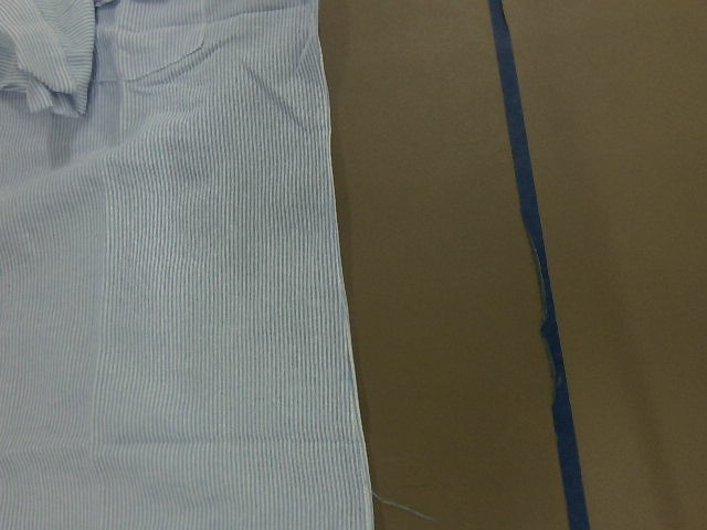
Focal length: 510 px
Prompt: So how far away from us is the spot at pixel [512, 42] in this picture?
a) 9 cm
b) 14 cm
c) 31 cm
d) 21 cm
Response: c

Prompt: Which of the spot at pixel [429, 411] and the spot at pixel [12, 101] is at the greater distance from the camera?
a) the spot at pixel [12, 101]
b) the spot at pixel [429, 411]
Response: a

Prompt: Can you tell how far the spot at pixel [211, 94] is from the camera?
a) 52 cm
b) 33 cm
Response: b

